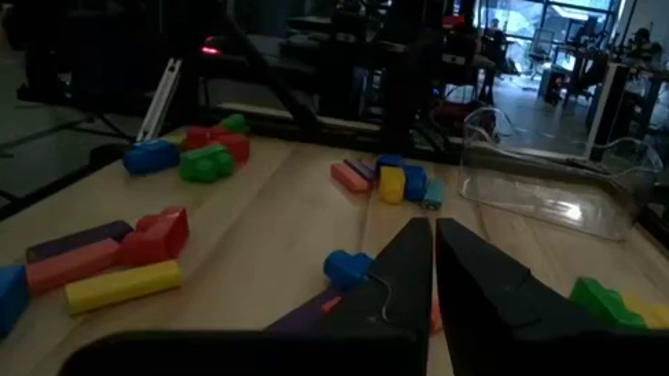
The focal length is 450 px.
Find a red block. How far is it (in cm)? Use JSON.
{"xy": [154, 246], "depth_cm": 36.8}
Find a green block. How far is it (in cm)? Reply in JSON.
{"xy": [205, 163], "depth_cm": 55.0}
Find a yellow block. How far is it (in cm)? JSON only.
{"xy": [110, 288], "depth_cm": 32.9}
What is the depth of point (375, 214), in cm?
54.5
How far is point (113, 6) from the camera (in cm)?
83.9
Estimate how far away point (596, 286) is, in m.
0.403
